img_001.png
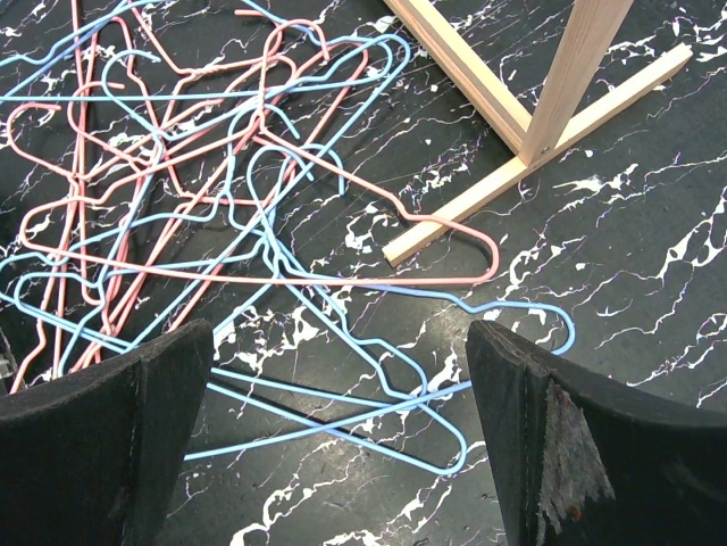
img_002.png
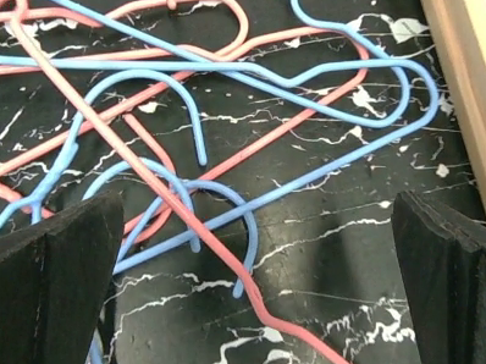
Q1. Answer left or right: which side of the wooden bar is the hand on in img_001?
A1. left

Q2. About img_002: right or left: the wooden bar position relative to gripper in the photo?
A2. right

